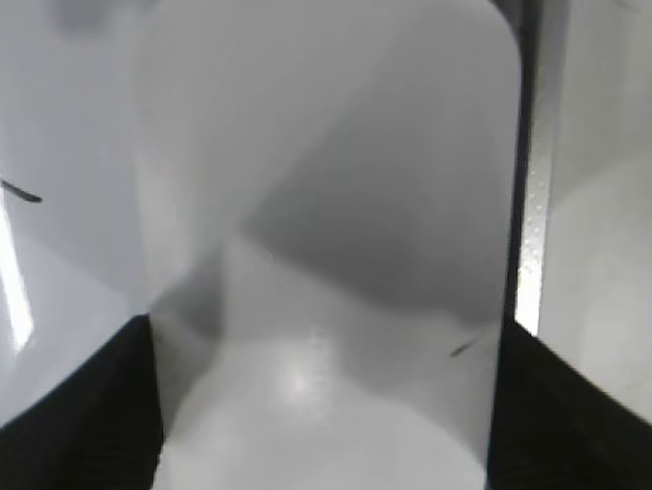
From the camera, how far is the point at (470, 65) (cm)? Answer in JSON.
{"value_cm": 9.1}
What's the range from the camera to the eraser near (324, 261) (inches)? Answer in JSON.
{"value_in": 4.0}
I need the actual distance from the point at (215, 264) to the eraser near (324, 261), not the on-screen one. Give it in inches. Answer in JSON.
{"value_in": 0.7}
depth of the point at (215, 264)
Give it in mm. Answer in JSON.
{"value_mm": 102}
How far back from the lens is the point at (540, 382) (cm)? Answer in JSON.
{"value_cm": 9.1}
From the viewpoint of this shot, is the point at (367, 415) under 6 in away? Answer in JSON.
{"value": true}
